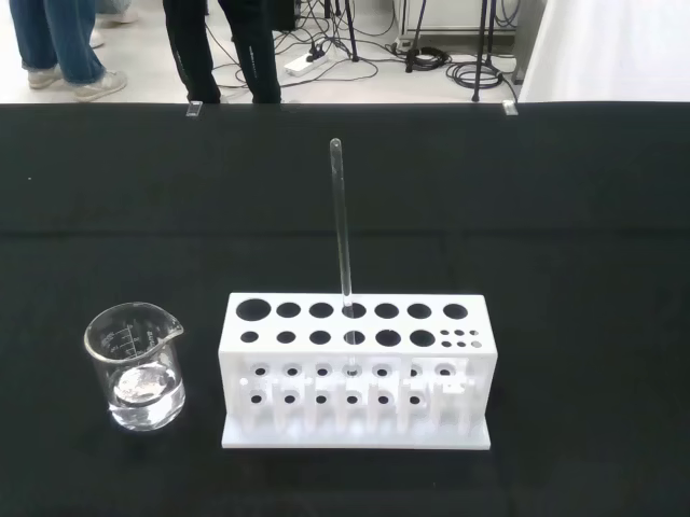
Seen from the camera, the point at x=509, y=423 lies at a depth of 59.0 centimetres.
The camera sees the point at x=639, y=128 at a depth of 100.8 centimetres.
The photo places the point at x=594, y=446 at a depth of 57.3 centimetres.
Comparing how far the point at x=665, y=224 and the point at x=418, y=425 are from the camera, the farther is the point at x=665, y=224.
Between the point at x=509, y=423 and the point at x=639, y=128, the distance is 62.0 centimetres.
